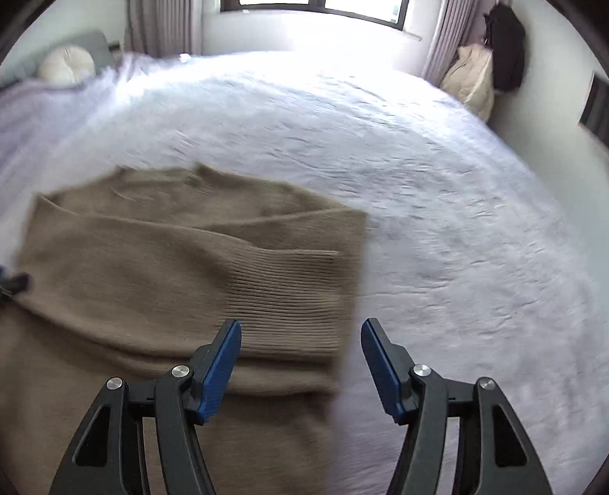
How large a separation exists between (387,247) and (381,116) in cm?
31.8

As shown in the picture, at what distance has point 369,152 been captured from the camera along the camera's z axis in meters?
0.29

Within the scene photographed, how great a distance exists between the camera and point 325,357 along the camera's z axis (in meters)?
0.13

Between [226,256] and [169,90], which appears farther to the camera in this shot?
[169,90]

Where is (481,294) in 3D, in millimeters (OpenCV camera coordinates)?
(162, 39, 175)

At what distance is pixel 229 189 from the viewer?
0.22 metres

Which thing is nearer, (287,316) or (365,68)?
(287,316)

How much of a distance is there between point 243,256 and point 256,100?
38.7 cm

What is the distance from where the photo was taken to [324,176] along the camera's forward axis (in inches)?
9.98

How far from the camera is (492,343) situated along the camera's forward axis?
0.470 feet

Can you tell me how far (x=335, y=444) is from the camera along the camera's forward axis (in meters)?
0.10

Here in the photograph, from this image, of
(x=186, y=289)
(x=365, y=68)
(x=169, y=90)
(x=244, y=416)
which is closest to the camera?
(x=244, y=416)

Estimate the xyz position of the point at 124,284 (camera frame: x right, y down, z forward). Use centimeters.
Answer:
(-13.8, 2.6, 14.6)

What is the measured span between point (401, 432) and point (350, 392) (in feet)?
0.14

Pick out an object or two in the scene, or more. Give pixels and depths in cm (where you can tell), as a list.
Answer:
- window [318,4]
- ribbed cuff [298,300]: 15.0 cm
- black garment [505,45]

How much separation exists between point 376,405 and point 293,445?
0.179ft

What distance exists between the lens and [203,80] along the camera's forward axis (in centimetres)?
55.2

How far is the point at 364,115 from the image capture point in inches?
14.82
